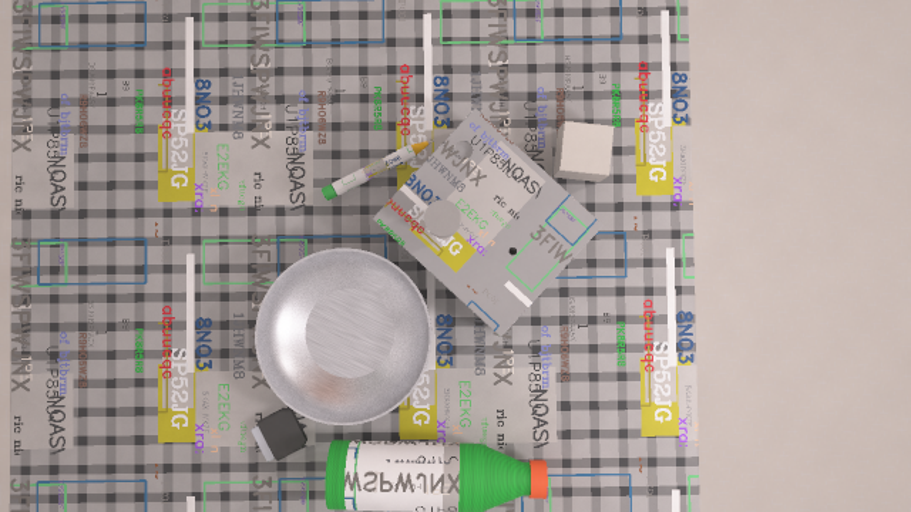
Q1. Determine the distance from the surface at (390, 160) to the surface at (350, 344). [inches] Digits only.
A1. 6.3

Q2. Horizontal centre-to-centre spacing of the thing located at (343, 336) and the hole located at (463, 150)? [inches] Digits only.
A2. 6.8

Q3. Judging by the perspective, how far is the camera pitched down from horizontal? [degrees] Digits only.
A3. 88

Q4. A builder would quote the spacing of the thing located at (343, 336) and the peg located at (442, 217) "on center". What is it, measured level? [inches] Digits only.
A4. 4.7

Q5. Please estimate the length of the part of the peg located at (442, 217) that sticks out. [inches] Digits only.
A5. 1.1

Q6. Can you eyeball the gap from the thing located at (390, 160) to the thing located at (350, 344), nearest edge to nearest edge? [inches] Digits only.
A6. 1.9

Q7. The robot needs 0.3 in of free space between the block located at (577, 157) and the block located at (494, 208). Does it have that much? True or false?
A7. true

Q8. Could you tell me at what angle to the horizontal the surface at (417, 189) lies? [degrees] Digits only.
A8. 0

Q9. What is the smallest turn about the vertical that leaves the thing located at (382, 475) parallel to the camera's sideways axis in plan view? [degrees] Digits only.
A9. 1

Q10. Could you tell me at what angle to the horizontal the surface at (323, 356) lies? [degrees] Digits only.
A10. 0

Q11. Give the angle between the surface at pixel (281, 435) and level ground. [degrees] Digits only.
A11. 0

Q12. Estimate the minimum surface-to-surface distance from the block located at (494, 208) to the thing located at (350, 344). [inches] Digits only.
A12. 0.6

